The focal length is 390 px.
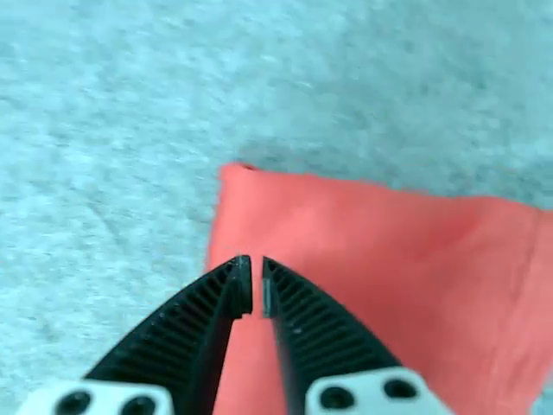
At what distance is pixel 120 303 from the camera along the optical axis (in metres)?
0.201

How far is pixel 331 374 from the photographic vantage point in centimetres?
8.0

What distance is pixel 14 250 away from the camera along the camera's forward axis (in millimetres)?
191

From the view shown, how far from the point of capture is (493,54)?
183mm

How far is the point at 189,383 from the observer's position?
0.078 m

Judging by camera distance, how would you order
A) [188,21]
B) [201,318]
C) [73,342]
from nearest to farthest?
[201,318], [188,21], [73,342]

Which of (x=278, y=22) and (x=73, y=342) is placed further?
(x=73, y=342)

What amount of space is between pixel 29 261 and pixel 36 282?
0.011 metres

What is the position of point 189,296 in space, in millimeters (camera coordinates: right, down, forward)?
(-21, 26, 108)

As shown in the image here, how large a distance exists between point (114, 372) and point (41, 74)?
0.147m

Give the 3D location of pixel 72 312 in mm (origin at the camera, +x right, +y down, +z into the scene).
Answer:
(-98, 56, 200)

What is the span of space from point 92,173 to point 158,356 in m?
0.124

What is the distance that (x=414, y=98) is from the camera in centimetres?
18.6

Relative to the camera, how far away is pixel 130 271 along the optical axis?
0.647ft

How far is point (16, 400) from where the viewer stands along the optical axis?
211mm

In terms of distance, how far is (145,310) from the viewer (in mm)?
202

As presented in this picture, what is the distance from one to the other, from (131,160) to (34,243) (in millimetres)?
63

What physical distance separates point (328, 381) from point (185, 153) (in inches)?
5.27

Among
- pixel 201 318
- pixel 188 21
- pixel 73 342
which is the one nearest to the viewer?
pixel 201 318

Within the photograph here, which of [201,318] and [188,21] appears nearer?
[201,318]

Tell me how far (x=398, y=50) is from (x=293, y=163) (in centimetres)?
7.0

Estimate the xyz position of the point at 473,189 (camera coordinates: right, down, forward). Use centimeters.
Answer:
(10.3, -0.6, 19.7)

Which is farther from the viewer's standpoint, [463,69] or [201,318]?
[463,69]
